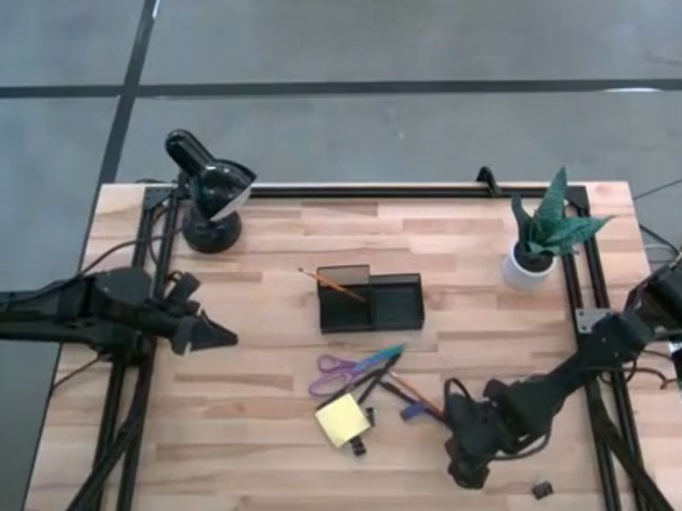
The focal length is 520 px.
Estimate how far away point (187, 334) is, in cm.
76.9
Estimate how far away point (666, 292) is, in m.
0.66
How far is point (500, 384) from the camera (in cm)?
92.1
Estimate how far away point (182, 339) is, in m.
0.77
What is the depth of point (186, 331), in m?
0.77
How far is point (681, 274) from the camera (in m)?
0.66
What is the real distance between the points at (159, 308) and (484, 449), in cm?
53.6
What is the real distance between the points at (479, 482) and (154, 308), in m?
0.59
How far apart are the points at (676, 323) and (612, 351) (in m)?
0.09
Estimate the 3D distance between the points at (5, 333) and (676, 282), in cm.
100.4
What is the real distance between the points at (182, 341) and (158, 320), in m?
0.08
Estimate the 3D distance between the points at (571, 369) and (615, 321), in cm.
8.6
